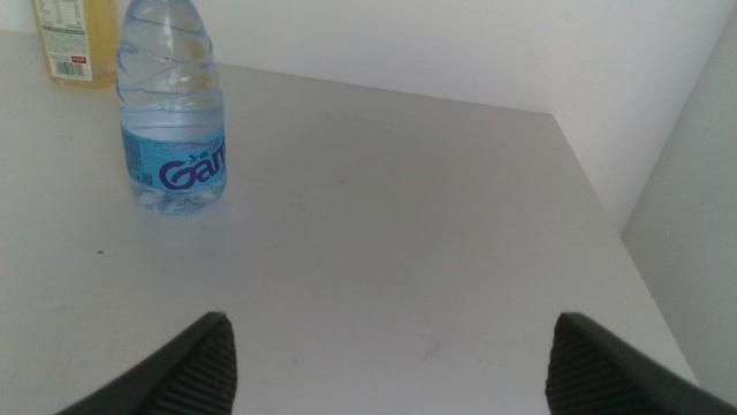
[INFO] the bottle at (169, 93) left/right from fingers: 127 mm to the left.
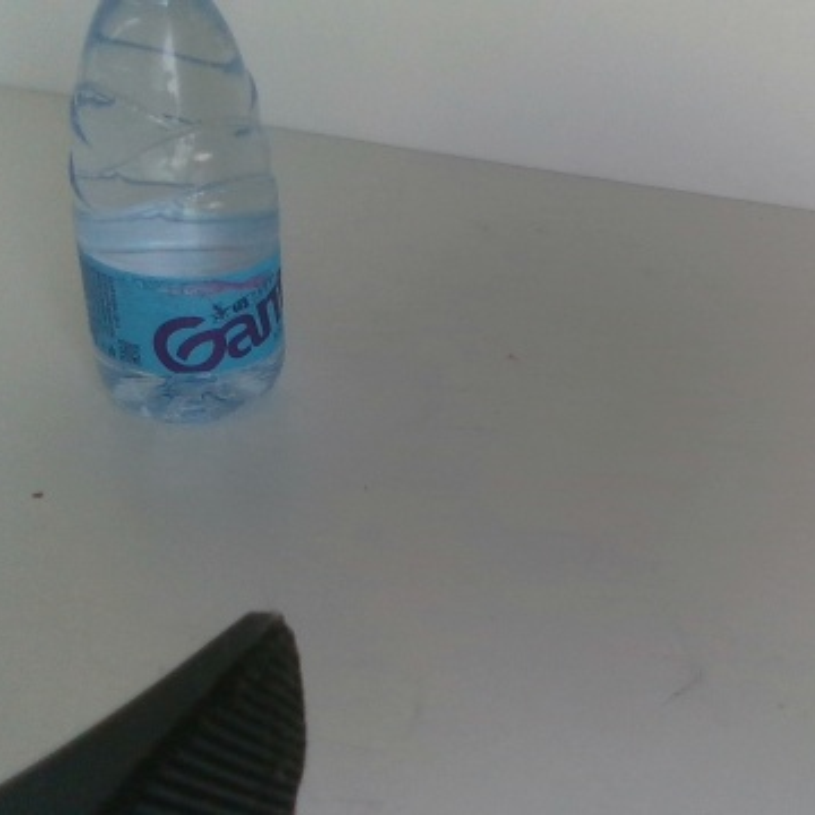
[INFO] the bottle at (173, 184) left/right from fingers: 127 mm to the left.
